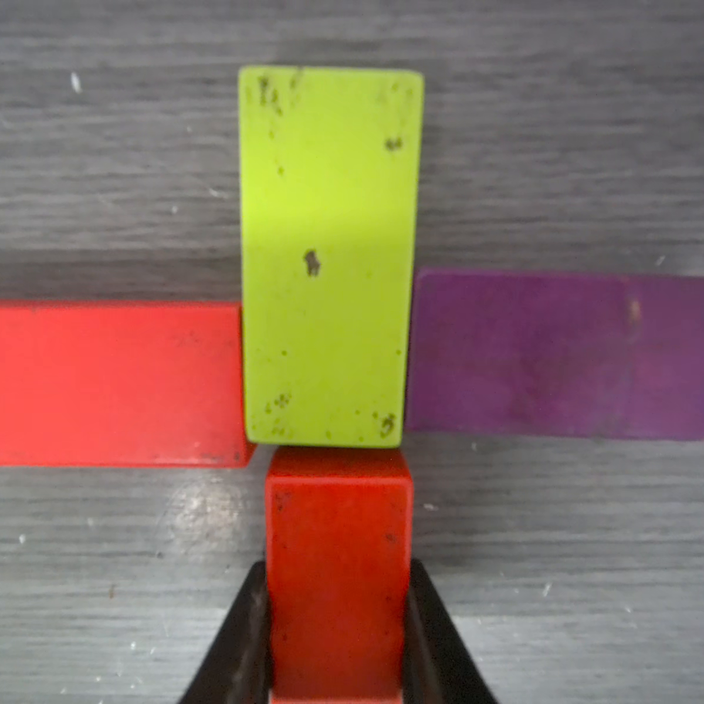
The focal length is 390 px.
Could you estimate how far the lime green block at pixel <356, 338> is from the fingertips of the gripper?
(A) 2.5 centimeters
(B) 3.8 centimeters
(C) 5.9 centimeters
(C) 5.9 centimeters
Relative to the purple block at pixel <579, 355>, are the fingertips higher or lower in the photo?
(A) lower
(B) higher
(A) lower
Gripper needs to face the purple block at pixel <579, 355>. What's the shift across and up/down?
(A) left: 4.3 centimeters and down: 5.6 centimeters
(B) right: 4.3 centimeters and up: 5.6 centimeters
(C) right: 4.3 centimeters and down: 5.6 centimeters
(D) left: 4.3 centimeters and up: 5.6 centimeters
(B) right: 4.3 centimeters and up: 5.6 centimeters
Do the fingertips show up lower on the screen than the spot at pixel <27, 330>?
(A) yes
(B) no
(A) yes
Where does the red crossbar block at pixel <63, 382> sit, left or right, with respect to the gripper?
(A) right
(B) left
(B) left
